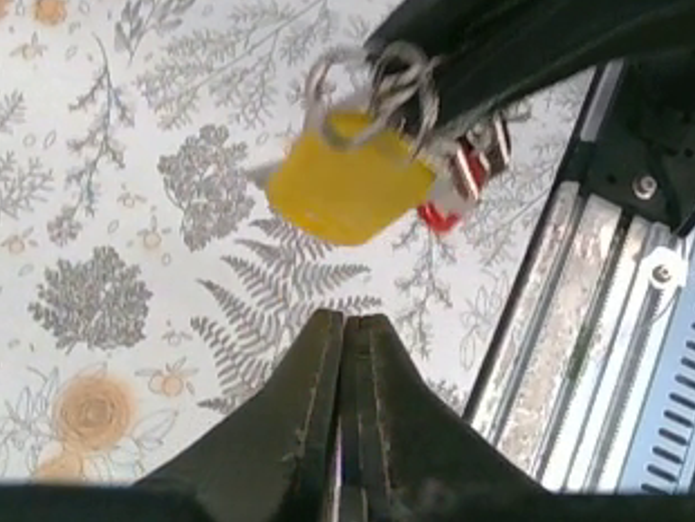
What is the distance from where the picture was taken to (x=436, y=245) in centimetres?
51.0

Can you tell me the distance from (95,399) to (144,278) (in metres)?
0.069

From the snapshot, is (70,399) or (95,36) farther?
(95,36)

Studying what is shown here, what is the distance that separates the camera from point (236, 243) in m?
0.493

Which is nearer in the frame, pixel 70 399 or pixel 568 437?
pixel 70 399

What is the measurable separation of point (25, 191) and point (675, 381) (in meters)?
0.387

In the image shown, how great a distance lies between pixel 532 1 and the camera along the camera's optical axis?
0.109 m

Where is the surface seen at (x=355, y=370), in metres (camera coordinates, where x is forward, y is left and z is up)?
(0.112, -0.001, -0.014)

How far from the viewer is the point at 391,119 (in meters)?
0.129

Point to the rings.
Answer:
(371, 86)

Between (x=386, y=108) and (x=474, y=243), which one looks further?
(x=474, y=243)

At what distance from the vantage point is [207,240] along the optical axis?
1.612ft

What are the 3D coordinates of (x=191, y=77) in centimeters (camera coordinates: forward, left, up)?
(51.5, 9.2, 11.0)

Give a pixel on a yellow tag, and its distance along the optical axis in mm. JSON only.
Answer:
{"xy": [350, 178], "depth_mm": 143}

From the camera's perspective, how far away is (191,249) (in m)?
0.488

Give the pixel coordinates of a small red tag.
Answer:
(440,204)

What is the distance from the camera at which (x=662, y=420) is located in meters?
0.502

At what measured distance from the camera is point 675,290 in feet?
1.718

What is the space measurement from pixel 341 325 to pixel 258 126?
0.394 metres

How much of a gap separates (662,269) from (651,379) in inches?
2.66
